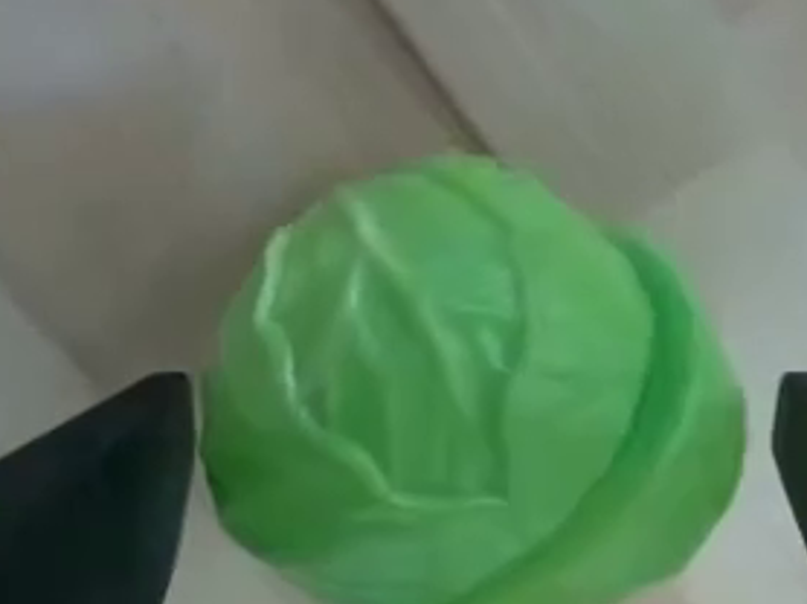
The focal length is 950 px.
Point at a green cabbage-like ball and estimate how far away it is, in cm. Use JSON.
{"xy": [471, 399], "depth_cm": 8.7}
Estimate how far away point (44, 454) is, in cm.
8.0
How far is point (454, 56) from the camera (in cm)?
11.1
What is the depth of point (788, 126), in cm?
11.8
